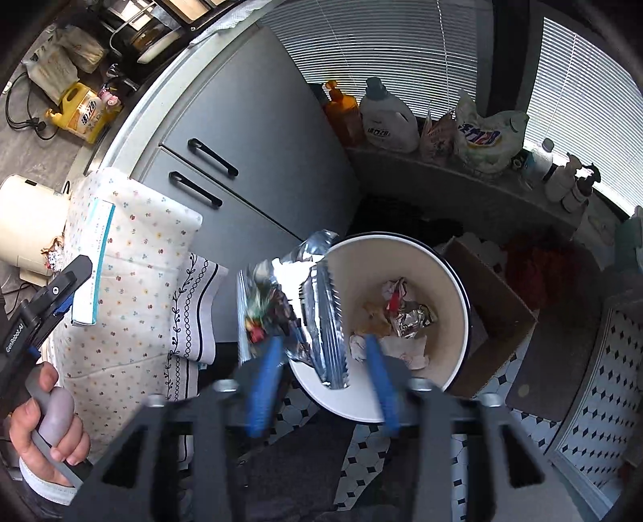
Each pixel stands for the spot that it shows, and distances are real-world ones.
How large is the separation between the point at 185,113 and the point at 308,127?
0.332 m

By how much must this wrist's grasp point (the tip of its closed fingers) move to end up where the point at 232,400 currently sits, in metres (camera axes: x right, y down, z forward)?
(-0.030, 0.005, -0.059)

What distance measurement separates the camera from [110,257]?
24.6 cm

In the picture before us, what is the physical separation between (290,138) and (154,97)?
1.107 ft

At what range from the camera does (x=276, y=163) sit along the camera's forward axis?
1.651 ft

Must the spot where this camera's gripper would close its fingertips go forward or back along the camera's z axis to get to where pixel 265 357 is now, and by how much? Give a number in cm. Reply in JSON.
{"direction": "back", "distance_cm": 3.1}

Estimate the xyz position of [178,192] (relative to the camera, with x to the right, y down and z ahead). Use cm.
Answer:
(-23.2, -13.3, 33.6)

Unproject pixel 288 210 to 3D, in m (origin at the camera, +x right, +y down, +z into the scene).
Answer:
(-0.084, -0.165, 0.608)

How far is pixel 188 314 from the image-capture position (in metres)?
0.416

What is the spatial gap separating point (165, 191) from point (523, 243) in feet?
3.397

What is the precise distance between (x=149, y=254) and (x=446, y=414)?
0.386 m

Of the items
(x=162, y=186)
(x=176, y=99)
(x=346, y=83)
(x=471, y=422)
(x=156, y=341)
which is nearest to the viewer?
(x=471, y=422)

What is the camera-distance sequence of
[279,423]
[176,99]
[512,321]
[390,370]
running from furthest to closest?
[279,423], [512,321], [176,99], [390,370]

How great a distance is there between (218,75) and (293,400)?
1170 millimetres

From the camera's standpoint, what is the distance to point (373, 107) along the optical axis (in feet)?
1.713

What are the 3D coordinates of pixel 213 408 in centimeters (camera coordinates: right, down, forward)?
(-3.3, 4.0, 6.2)

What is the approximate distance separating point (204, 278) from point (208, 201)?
14.2 centimetres

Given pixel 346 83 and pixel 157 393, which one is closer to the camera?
pixel 157 393

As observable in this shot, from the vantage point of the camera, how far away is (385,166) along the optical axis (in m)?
0.721

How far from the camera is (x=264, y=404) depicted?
0.238 ft

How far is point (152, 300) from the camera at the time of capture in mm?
320

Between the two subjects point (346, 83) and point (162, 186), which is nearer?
point (162, 186)

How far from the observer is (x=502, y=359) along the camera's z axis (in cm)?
41.8

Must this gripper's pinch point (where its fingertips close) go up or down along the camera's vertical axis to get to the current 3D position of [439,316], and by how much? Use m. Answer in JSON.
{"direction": "down", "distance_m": 0.037}

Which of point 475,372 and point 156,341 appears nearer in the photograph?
point 156,341

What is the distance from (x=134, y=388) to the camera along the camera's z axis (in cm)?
31.3

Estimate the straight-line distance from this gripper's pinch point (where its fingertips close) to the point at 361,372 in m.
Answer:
0.336
